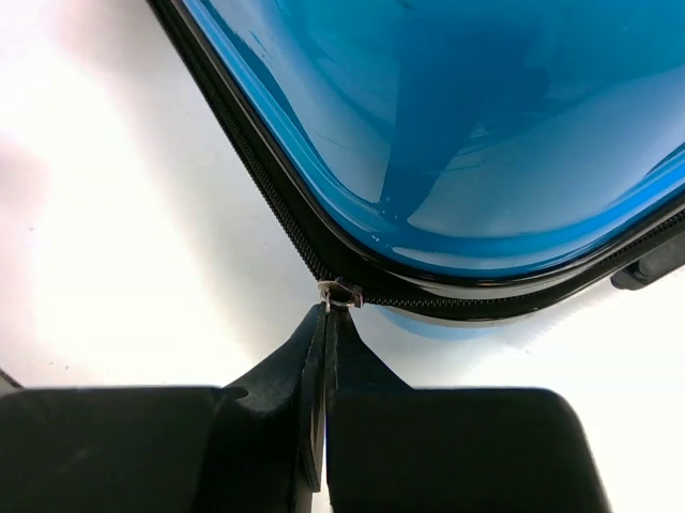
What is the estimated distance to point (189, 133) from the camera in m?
0.332

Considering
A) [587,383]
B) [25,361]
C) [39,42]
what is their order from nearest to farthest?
[587,383]
[25,361]
[39,42]

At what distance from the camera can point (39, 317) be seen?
0.305m

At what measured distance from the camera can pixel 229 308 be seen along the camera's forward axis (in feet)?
0.912

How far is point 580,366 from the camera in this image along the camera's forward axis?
22.7 cm

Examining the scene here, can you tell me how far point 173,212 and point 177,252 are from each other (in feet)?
0.108

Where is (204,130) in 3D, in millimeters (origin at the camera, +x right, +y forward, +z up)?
(-109, 329, 101)

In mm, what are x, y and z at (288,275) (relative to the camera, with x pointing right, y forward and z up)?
(-37, 278, -10)

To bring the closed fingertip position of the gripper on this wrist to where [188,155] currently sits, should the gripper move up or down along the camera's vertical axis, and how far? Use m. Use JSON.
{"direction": "up", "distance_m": 0.100}

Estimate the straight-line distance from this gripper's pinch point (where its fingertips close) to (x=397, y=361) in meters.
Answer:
0.112

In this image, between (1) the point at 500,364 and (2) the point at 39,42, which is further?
(2) the point at 39,42

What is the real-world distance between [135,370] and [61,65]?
0.998 feet

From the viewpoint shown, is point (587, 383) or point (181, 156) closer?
point (587, 383)

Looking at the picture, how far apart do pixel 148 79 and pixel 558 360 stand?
1.239 ft

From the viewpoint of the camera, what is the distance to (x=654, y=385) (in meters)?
0.217

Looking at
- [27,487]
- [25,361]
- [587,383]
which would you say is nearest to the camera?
[27,487]

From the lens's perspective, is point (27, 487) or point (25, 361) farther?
point (25, 361)

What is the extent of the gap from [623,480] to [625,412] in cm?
3.3

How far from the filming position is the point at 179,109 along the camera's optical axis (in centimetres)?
34.2

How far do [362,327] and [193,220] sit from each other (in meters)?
0.147

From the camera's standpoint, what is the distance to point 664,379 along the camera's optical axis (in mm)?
217

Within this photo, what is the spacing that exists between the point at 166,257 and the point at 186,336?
0.201ft

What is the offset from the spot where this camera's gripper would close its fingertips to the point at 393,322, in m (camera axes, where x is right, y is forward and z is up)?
(0.034, 0.105, -0.018)

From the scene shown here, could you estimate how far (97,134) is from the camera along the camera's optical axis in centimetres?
35.2

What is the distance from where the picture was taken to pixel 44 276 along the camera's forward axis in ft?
1.037

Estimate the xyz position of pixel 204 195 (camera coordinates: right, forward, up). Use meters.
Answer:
(-0.103, 0.311, 0.048)

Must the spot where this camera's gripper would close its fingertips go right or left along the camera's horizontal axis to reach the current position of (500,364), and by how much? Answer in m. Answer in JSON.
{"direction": "right", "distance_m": 0.092}
